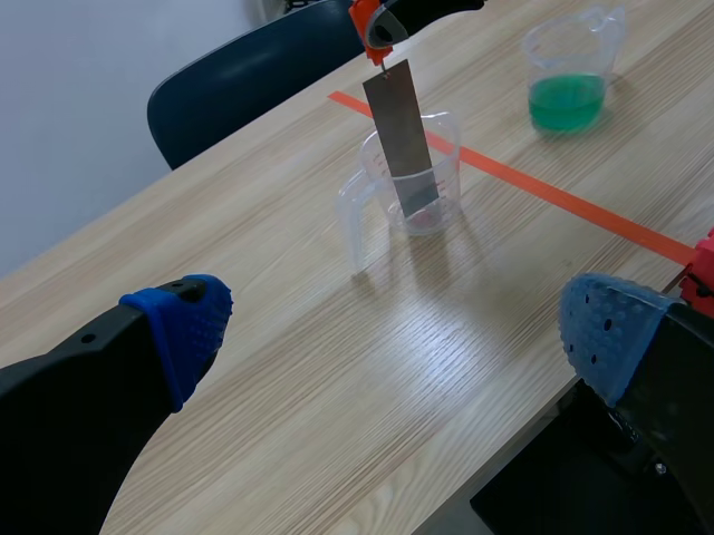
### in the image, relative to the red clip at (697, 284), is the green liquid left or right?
left

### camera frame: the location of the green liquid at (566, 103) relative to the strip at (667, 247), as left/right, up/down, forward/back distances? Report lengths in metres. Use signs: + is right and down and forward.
-0.035, -0.157, 0.101

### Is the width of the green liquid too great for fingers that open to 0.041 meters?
Yes.

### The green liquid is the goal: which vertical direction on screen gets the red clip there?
up

